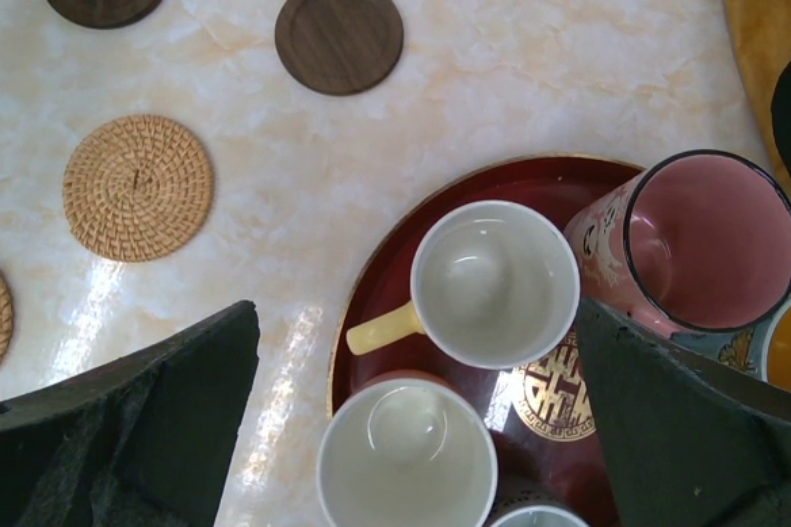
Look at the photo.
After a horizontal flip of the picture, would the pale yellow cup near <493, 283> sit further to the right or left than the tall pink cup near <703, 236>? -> right
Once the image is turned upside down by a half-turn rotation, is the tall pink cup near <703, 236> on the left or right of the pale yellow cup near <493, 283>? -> left
